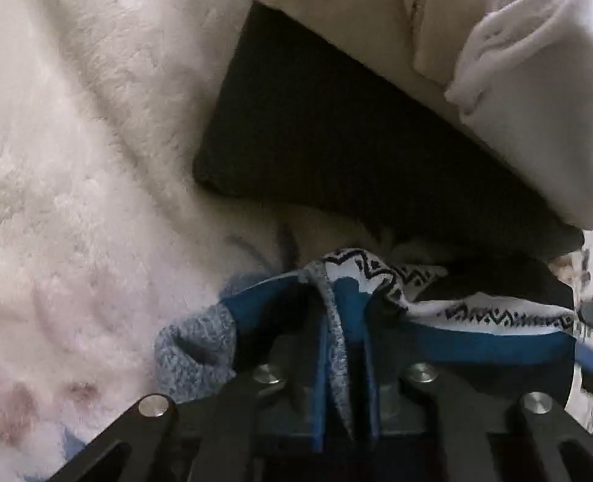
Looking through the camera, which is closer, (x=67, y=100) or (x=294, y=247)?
(x=67, y=100)

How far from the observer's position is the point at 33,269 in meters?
0.150

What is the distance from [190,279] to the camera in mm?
195

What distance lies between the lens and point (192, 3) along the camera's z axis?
185 millimetres

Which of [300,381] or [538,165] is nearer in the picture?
[300,381]

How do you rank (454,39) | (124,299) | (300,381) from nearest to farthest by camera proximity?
(300,381) → (454,39) → (124,299)

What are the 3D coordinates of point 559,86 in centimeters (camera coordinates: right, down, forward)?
(9.9, -5.7, 10.7)

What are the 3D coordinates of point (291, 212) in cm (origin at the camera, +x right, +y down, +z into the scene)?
(-0.3, -1.7, 22.2)

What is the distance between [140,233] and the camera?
7.07 inches

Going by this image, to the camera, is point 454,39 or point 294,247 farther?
point 294,247

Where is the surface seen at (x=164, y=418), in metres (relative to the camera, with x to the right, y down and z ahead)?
(-0.029, 0.038, 0.069)

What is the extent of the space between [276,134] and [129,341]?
0.424ft

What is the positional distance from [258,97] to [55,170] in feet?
0.365

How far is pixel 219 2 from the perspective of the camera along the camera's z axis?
0.193 m

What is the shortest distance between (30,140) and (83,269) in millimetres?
71

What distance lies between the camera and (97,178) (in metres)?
0.169

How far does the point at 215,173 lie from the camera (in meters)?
0.183

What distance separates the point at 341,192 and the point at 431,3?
10.4 cm

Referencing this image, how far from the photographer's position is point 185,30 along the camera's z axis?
18.5cm

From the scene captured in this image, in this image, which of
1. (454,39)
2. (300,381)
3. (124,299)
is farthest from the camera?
(124,299)

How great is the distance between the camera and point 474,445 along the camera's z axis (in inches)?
2.15

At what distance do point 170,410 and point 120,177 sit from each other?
5.43 inches

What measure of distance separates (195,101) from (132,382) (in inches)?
6.07
